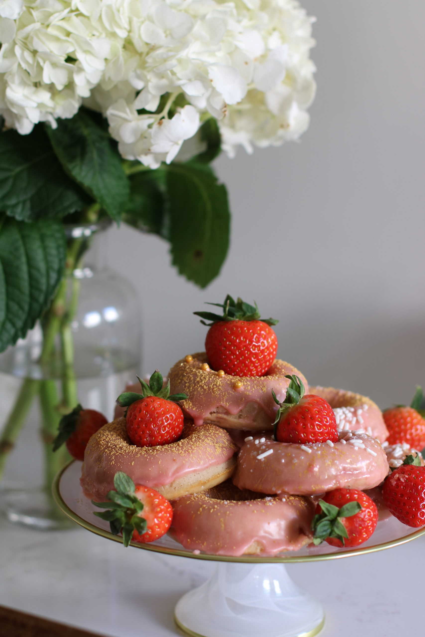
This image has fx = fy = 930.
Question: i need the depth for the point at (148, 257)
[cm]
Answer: Approximately 83.6 cm.

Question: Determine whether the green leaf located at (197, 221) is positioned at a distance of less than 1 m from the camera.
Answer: Yep.

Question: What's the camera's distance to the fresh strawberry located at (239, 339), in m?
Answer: I'd estimate 0.495 m.

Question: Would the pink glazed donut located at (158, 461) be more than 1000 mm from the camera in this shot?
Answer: Nope.

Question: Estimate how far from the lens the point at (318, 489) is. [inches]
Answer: Roughly 17.5 in.

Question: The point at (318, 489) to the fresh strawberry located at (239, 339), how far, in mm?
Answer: roughly 94 mm

